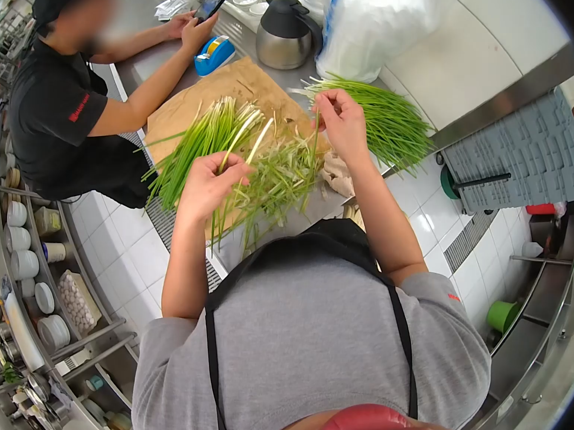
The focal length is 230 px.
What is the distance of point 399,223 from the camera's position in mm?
310

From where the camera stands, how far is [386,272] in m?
0.337

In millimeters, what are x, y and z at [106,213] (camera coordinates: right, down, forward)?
(-1319, -17, 1296)

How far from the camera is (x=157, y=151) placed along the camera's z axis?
458 mm

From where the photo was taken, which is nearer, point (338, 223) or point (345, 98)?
point (345, 98)

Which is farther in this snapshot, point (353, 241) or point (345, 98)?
point (353, 241)

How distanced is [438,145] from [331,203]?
13.45 inches

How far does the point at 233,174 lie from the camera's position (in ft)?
0.862

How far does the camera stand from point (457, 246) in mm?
1456

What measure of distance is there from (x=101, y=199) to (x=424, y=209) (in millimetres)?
2436

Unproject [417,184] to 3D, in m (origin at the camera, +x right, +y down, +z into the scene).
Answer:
(0.935, -0.219, 1.429)

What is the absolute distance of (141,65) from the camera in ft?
1.569

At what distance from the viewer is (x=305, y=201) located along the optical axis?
471mm

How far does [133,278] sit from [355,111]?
1634 mm

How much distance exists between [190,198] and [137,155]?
32.15 inches

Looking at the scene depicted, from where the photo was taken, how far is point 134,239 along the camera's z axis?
4.220 ft

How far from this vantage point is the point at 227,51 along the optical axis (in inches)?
17.54

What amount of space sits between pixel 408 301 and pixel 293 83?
1.823 feet

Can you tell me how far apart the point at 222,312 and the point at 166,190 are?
0.326 metres

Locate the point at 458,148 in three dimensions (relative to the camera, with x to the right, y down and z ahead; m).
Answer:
(1.144, -0.442, 1.150)
